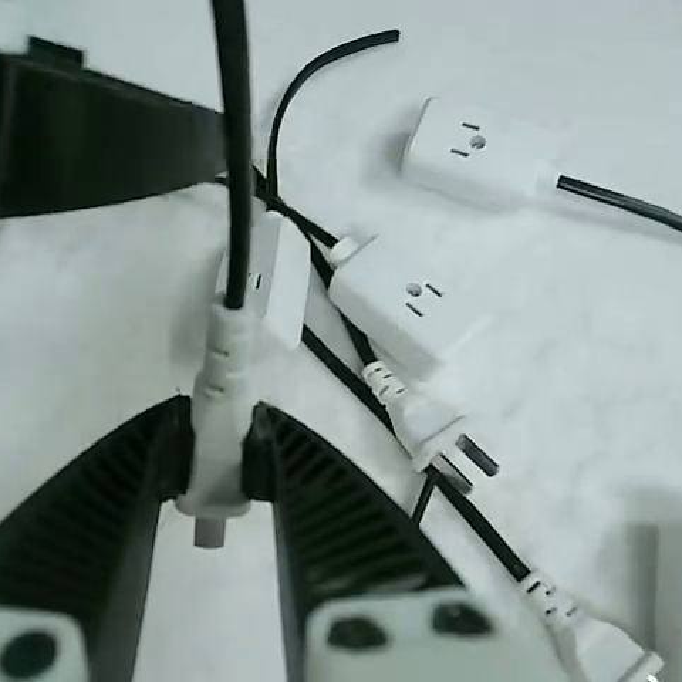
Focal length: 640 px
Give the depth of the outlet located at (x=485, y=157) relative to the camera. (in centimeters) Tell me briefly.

The camera is separated from the outlet located at (x=485, y=157) by 24.9 cm.

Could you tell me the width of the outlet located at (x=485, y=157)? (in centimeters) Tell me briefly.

The outlet located at (x=485, y=157) measures 3.8 cm across.

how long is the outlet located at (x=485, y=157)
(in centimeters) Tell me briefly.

The longest side of the outlet located at (x=485, y=157) is approximately 6.4 cm.

